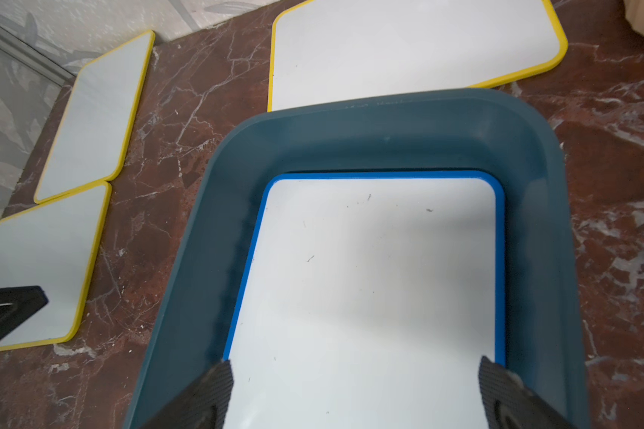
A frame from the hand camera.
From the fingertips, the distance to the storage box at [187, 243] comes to 17.3cm.
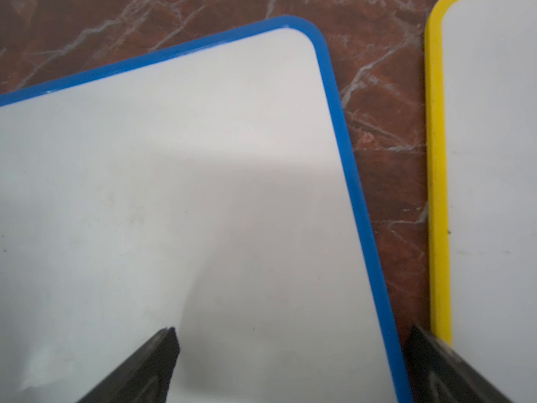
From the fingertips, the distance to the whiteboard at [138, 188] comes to 9.6cm.
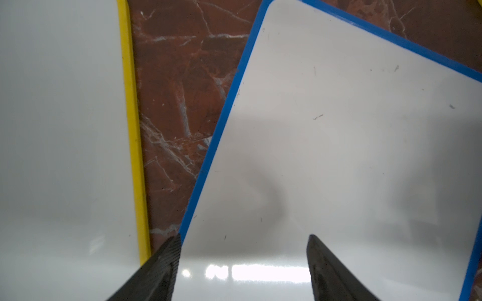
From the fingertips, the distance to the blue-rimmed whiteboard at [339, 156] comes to 9.1cm.
